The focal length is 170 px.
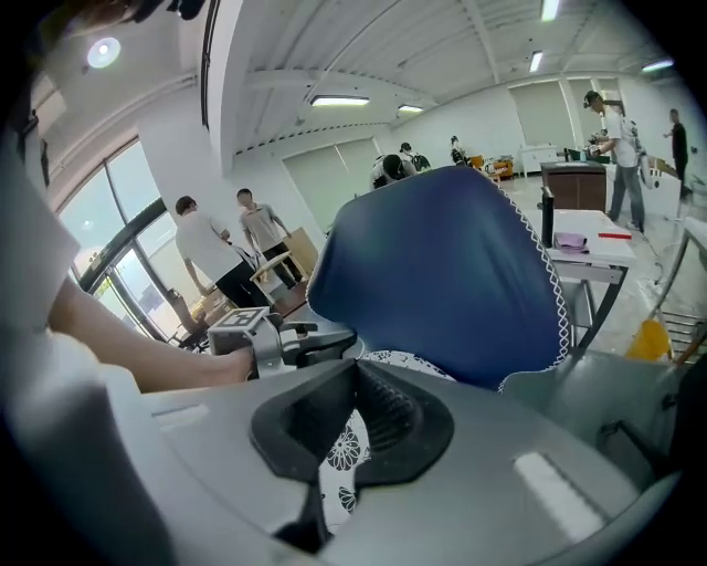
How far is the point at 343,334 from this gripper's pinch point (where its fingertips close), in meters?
0.122

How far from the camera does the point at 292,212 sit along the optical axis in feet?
10.398

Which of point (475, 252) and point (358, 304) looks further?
point (358, 304)

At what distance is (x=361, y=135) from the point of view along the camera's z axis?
3.947 meters

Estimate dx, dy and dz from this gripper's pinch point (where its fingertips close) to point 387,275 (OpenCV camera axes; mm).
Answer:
(58, -61, 170)

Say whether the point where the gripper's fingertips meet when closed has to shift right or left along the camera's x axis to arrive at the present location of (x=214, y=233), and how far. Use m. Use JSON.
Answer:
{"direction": "left", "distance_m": 2.453}

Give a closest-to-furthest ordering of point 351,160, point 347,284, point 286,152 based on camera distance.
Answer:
point 347,284 < point 286,152 < point 351,160

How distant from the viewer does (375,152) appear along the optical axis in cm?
439.4

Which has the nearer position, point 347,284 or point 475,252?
point 475,252

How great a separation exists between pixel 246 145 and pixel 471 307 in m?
3.793

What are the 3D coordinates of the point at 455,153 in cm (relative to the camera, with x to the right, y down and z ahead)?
(246.2, -316.6, 320.8)

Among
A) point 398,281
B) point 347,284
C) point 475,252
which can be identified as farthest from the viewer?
point 347,284

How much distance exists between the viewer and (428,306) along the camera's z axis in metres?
0.249

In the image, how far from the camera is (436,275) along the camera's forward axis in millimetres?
220

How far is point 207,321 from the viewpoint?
6.254 ft

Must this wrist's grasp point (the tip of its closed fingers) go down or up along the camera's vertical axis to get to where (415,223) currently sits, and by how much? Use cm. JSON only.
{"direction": "up", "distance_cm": 13.1}

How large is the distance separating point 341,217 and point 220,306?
2.654 meters

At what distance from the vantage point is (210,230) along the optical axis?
2287 mm

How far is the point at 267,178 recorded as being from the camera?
275.0 centimetres

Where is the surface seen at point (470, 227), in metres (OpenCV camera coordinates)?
(0.133, -0.063, 0.171)

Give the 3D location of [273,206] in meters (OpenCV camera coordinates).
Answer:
(-1.618, -1.444, 2.909)

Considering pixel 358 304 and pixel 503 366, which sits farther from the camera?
pixel 358 304

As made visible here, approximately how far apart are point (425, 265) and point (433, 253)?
2.1 cm

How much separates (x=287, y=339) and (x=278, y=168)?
3.834m

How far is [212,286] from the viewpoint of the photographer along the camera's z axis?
2238 millimetres

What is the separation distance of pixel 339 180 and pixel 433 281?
4407 millimetres

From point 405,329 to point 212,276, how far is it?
3.367 metres
